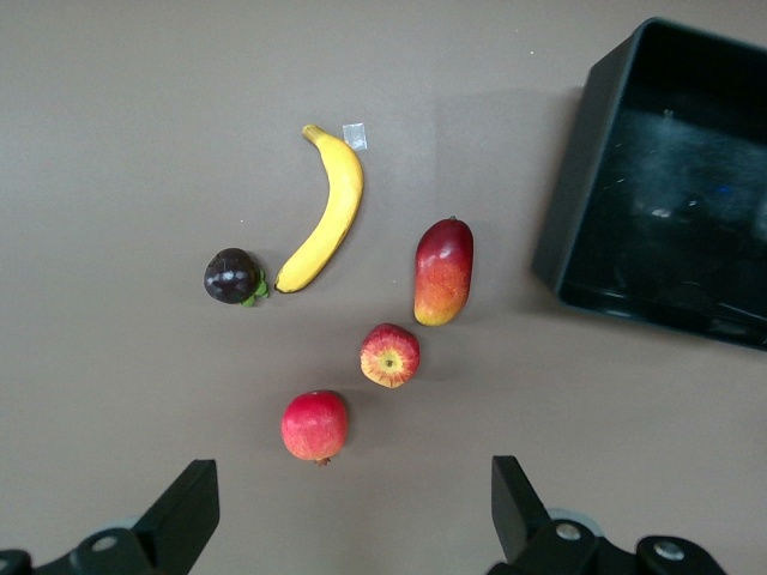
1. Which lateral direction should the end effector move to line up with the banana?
left
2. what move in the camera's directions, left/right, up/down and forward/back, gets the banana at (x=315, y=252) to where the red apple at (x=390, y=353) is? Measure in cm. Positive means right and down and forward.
8.2, 11.2, -0.7
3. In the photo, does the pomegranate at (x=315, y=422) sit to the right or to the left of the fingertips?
left
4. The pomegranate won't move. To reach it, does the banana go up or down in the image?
down
